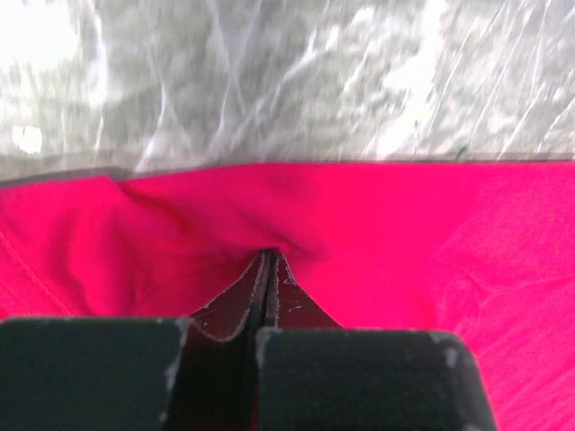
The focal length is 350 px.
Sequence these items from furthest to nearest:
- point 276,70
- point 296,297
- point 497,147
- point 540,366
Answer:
point 540,366 > point 497,147 > point 276,70 > point 296,297

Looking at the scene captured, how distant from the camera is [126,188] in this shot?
4.76 inches

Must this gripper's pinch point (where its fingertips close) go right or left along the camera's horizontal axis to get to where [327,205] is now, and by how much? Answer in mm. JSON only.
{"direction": "right", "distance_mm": 24}

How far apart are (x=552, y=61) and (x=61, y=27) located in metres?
0.207

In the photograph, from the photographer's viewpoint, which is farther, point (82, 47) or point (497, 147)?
point (497, 147)

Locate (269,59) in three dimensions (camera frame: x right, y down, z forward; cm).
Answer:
(-0.6, -5.5, 12.1)

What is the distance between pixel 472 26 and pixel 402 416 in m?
0.166

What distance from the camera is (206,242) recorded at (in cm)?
14.0

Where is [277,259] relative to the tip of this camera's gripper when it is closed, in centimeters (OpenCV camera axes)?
(0.2, -0.2, -1.6)

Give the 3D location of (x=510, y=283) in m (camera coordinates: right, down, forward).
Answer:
(0.143, 0.042, 0.222)

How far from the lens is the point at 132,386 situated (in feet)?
0.099

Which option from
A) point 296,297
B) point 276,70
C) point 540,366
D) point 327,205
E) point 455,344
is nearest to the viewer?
point 455,344

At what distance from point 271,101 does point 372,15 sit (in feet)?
0.161

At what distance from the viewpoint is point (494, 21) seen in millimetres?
148

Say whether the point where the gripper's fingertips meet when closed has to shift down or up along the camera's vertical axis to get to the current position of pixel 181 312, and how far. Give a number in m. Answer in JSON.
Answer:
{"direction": "down", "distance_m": 0.022}

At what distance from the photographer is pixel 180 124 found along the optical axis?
119 mm

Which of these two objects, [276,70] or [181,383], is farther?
[276,70]

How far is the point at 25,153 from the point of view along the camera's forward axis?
107 millimetres

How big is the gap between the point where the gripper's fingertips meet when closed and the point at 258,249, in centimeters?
0.7

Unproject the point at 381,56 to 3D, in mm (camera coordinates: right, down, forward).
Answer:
(37, -63, 136)

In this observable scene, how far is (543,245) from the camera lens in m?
0.215

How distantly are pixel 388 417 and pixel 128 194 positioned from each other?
11.5cm

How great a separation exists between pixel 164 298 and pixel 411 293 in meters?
0.130

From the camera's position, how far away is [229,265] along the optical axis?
149 millimetres

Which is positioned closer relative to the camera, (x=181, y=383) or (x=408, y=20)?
(x=181, y=383)

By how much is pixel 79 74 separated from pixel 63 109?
11mm

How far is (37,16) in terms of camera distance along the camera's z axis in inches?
3.74
